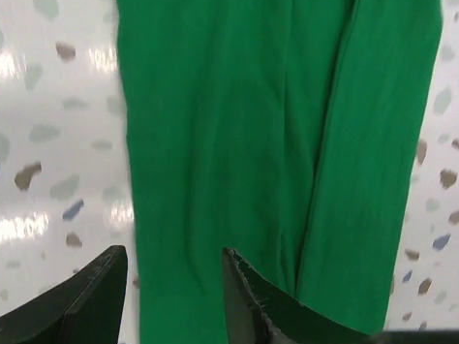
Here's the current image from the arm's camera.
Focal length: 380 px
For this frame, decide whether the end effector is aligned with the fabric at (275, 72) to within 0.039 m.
Nope
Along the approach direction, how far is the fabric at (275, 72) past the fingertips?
The fabric at (275, 72): 5.2 in.
